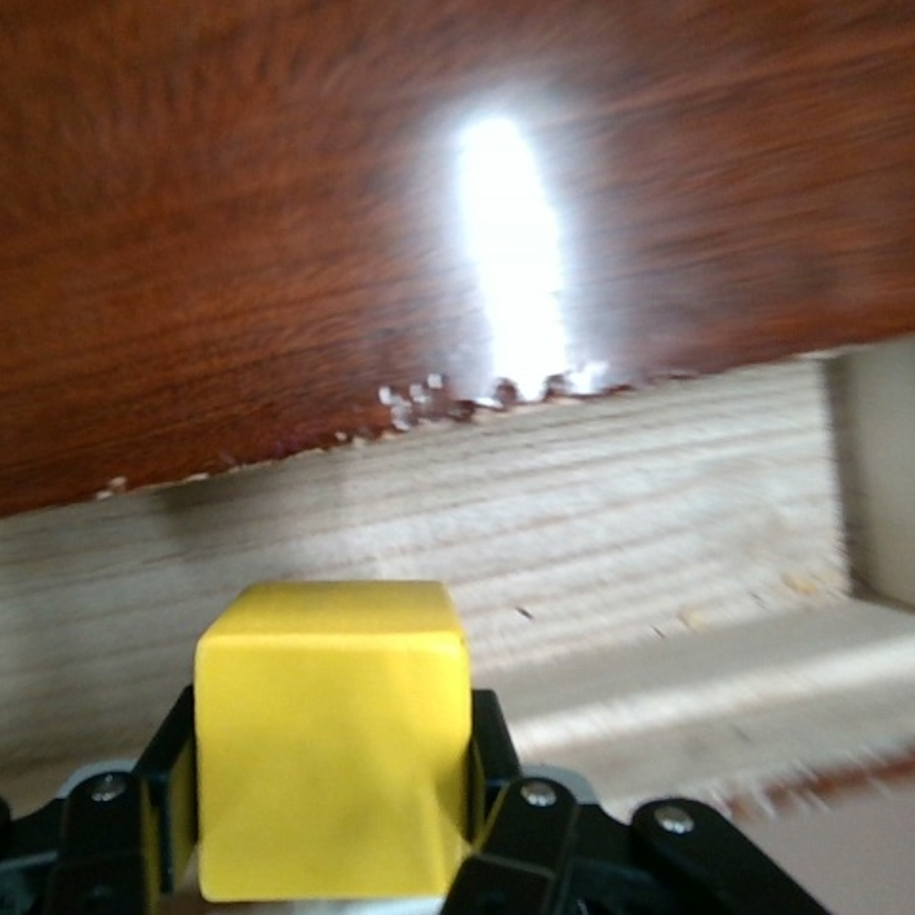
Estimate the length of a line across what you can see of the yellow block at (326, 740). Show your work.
Real size ≈ 4.8 cm
Opposite edges: (198, 743), (469, 738)
Size in the image = √((469 − 198)² + (743 − 738)²) = 271 px
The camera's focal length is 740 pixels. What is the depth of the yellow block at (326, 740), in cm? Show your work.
Depth = focal length × real size ÷ size in the image = 740 × 4.8 ÷ 271 = 13.1 cm
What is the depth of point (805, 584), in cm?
24.2
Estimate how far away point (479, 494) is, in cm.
23.1
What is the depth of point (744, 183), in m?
0.145
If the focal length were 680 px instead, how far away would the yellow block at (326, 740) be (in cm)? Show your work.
Depth = focal length × real size ÷ size in the image = 680 × 4.8 ÷ 271 = 12.0 cm
